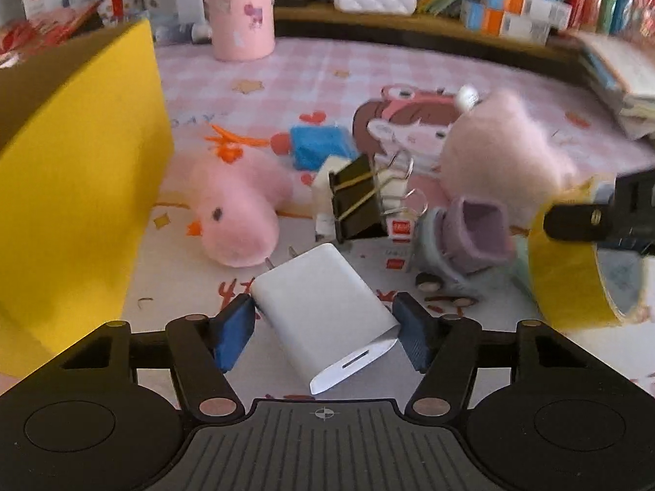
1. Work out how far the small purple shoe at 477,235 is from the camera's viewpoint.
16.8 cm.
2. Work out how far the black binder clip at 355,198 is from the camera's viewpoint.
18.5 cm.
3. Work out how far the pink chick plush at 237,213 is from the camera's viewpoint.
18.7 cm.
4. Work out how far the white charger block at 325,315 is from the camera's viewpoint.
12.9 cm.
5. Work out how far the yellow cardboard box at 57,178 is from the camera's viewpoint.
12.4 cm.
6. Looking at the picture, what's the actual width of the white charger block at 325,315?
3.9 cm.
